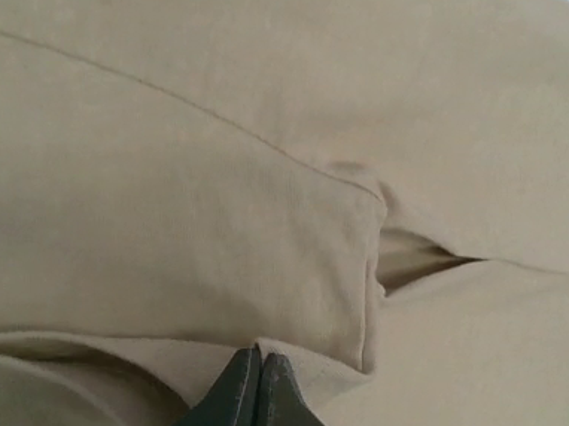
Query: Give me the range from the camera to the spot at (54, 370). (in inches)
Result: It's 5.7 inches away.
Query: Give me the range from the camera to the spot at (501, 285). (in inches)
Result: It's 9.3 inches away.
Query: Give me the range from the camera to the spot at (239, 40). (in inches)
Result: It's 6.5 inches away.
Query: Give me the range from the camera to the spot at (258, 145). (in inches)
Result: It's 6.7 inches away.
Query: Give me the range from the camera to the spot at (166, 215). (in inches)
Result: It's 6.3 inches away.
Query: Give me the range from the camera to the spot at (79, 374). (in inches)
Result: It's 5.8 inches away.
